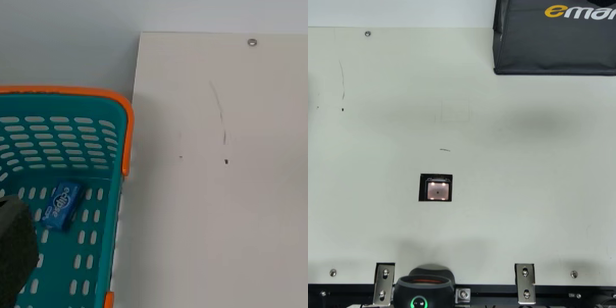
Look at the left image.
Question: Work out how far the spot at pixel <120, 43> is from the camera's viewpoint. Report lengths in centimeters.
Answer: Looks like 65 centimeters.

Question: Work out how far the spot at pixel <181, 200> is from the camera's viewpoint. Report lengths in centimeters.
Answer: Looks like 48 centimeters.

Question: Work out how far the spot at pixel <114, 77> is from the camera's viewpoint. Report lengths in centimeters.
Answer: Looks like 72 centimeters.

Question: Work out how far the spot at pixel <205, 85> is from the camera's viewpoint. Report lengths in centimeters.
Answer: Looks like 57 centimeters.

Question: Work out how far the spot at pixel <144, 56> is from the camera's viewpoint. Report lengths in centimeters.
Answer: Looks like 60 centimeters.

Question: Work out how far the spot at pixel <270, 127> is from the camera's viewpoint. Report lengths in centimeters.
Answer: Looks like 52 centimeters.

